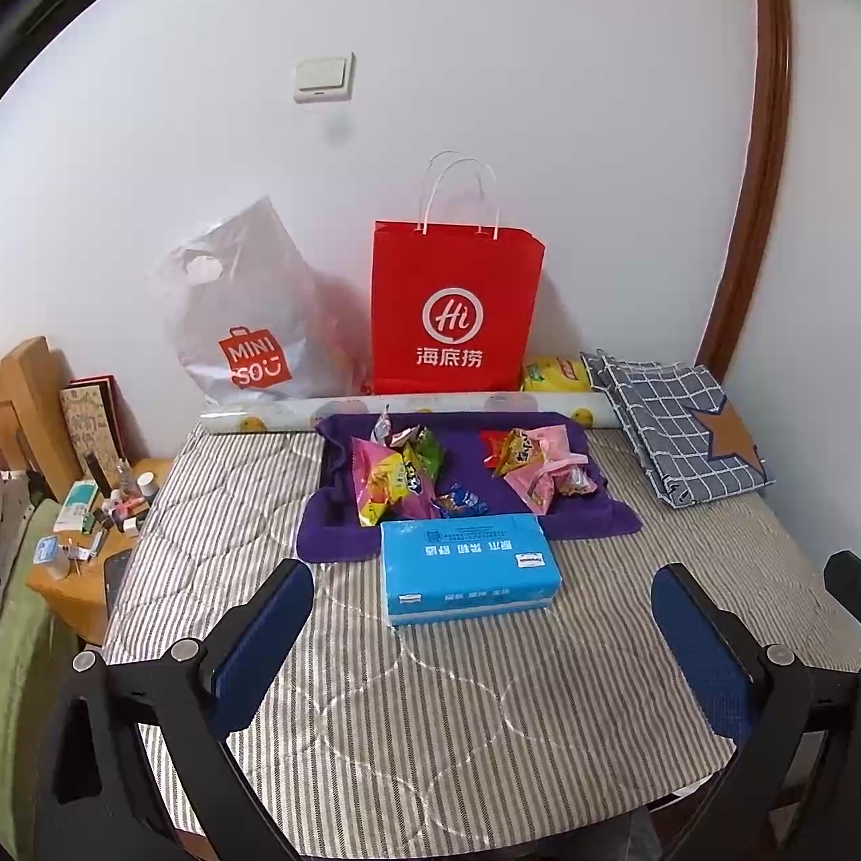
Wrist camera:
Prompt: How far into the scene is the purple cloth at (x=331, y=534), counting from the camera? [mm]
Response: about 380 millimetres

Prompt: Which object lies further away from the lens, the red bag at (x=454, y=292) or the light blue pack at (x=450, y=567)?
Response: the red bag

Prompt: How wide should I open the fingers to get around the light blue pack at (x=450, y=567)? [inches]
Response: about 3.6 inches

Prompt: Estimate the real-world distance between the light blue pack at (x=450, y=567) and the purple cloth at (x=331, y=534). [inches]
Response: about 5.0 inches

